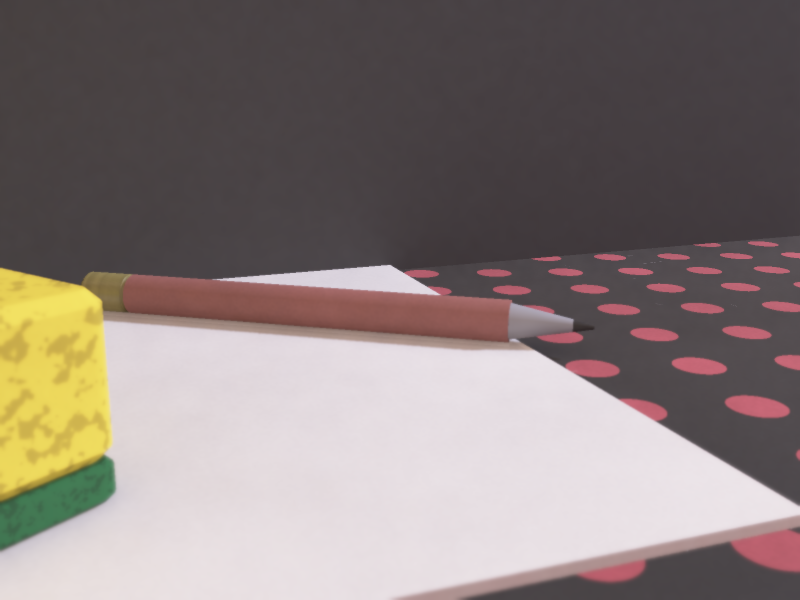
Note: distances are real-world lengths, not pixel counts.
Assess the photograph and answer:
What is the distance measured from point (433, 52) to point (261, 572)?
20.1 cm

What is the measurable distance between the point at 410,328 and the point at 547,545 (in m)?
0.091

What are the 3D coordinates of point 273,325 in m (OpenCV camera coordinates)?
(-0.031, 0.006, 0.203)

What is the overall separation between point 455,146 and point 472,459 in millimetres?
164

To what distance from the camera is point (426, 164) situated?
0.893ft

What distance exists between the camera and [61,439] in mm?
106

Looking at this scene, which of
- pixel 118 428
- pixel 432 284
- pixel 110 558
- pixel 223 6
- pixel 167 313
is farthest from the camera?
pixel 432 284

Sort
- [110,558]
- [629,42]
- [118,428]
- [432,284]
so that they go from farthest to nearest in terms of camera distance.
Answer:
1. [629,42]
2. [432,284]
3. [118,428]
4. [110,558]

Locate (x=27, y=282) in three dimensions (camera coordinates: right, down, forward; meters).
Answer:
(-0.050, -0.002, 0.112)

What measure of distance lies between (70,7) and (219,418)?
0.134 metres

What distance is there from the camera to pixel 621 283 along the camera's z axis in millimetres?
261

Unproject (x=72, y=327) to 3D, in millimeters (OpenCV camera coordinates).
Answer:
(-42, 4, 105)

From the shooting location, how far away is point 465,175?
27.9cm

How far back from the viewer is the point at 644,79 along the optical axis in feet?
0.989

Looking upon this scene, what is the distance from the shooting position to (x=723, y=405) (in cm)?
15.9

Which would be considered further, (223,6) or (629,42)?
(629,42)

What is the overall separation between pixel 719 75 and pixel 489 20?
0.341 ft

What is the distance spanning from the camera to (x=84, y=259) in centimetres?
23.3

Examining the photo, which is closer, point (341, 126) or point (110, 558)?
point (110, 558)

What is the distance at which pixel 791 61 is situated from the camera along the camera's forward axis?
0.330 meters

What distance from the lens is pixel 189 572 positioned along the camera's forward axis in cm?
9.9

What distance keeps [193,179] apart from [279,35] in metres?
0.049

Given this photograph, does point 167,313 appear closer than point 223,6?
Yes
